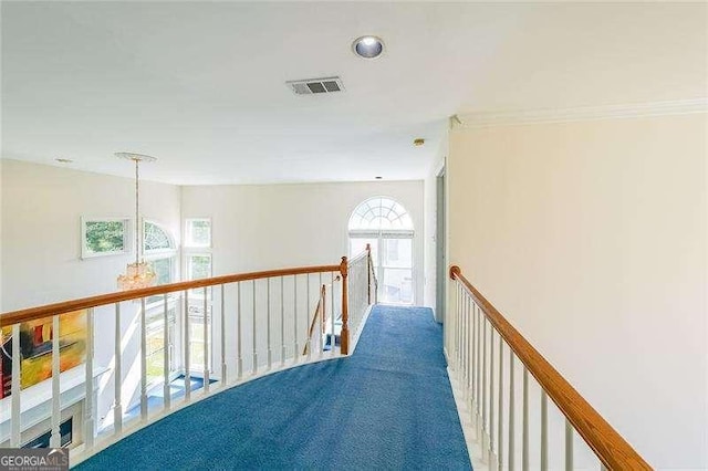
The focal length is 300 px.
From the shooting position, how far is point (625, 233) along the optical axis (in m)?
2.44

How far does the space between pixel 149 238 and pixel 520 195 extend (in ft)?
24.5

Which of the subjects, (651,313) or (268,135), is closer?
(651,313)

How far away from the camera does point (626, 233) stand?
2.44 metres

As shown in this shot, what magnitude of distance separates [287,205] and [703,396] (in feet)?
22.0

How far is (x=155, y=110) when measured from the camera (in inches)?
100

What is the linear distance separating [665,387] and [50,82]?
16.8 feet

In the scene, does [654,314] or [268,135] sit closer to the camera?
[654,314]

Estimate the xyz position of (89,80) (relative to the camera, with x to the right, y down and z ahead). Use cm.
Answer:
(-180, -106, 201)

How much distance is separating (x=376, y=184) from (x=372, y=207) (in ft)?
1.84

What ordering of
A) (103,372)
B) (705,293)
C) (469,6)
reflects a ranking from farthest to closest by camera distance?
(103,372) > (705,293) > (469,6)

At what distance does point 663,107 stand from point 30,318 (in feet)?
14.6

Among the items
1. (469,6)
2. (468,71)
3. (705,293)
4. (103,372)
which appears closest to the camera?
(469,6)

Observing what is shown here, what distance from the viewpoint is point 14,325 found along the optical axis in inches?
57.2

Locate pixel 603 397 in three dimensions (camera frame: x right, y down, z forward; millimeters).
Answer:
(2061, 1339, 2445)

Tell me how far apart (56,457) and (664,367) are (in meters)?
4.07

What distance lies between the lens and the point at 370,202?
6777 mm

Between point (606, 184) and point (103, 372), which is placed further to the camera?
point (103, 372)

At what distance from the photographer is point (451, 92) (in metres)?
2.18

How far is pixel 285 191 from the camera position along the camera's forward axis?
23.1 feet

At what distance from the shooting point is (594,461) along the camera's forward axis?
95.2 inches

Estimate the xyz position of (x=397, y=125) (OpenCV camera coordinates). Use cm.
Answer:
(44, -110, 295)

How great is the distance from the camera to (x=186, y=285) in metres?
2.13
